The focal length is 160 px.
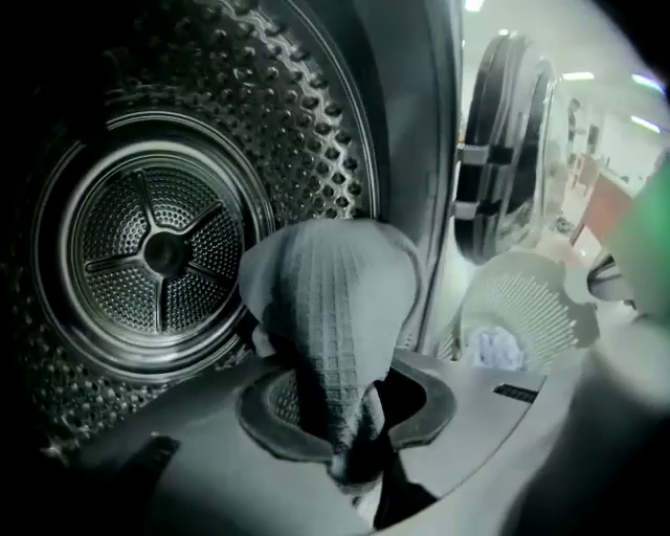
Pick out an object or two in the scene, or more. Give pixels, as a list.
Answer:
- shiny drum (158, 252)
- grey cloth (330, 294)

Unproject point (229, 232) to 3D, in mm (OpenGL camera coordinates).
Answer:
(-274, 86, -348)

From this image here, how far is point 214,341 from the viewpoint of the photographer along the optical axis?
30.0cm

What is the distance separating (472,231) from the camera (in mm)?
178

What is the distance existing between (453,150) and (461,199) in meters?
0.068

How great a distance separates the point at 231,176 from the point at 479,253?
20.87 inches

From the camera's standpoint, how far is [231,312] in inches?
13.47

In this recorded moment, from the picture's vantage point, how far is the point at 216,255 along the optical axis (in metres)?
0.326

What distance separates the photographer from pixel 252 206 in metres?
0.369

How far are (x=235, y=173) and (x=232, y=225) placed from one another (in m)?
0.129

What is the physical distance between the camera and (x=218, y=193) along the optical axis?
30.0 centimetres

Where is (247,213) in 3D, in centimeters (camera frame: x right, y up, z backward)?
(-23.9, 14.2, -37.0)

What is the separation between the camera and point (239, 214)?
359 millimetres

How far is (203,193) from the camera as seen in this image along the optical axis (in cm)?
27.2
